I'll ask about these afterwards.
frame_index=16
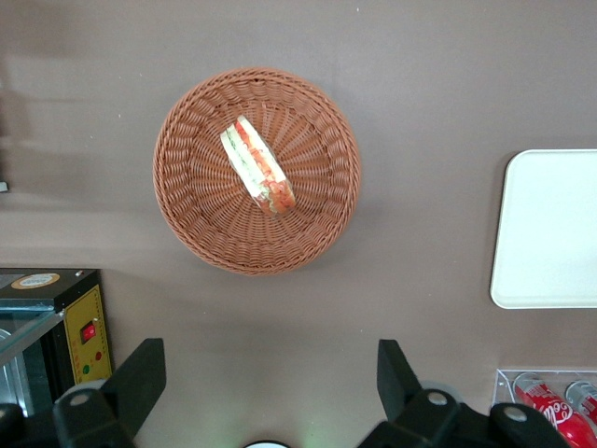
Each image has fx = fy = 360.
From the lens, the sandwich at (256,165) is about 18.2 inches away.
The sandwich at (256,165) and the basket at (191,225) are 6.3 inches apart.
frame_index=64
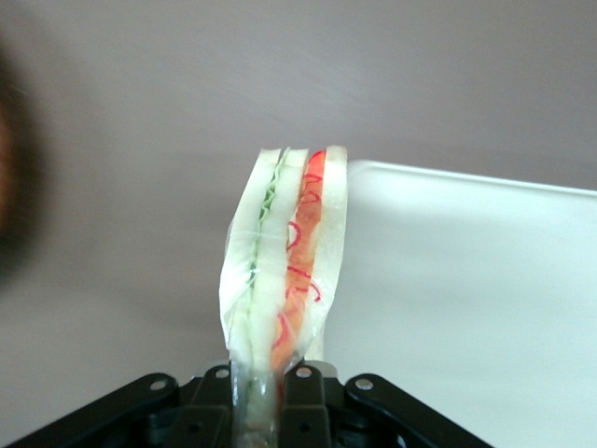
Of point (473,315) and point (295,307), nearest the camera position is point (295,307).
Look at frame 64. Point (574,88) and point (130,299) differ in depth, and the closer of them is point (574,88).
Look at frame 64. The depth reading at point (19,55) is 11.1 inches.
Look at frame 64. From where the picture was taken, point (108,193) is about 11.9 inches away.
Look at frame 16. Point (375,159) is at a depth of 22.1 inches.
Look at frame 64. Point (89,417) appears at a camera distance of 3.8 inches.
